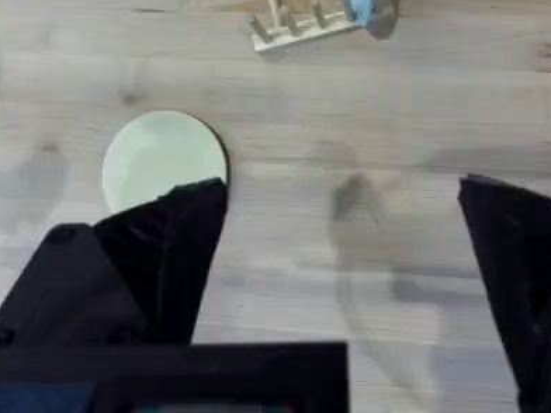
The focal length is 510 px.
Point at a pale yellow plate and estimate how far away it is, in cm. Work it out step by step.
Pixel: (166, 151)
Endpoints: (103, 170), (217, 139)
Span in pixels = sqrt((217 - 103)**2 + (170 - 139)**2) = 118 px
True span ~ 11.0 cm
Depth = focal length * true span / span in pixels = 510 * 11.0 / 118 = 47.5 cm
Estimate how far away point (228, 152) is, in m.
0.46
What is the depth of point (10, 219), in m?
0.48
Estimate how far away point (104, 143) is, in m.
0.47
